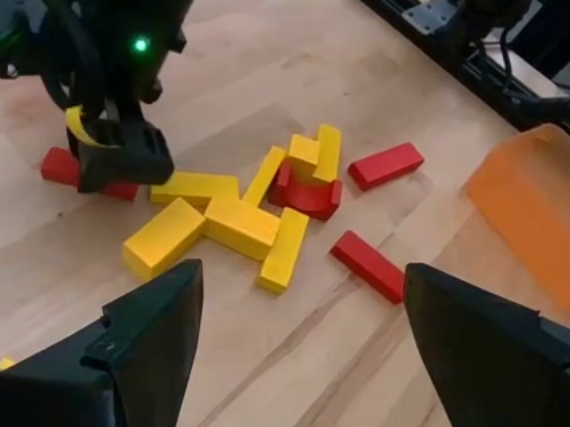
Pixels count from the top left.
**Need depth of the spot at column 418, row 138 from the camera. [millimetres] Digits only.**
527

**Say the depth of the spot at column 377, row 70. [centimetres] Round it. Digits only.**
57

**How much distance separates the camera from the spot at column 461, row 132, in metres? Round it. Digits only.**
0.56

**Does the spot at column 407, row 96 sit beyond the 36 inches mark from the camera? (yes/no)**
No

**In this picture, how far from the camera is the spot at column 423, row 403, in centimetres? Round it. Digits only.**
35

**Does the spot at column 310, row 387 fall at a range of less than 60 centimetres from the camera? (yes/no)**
Yes

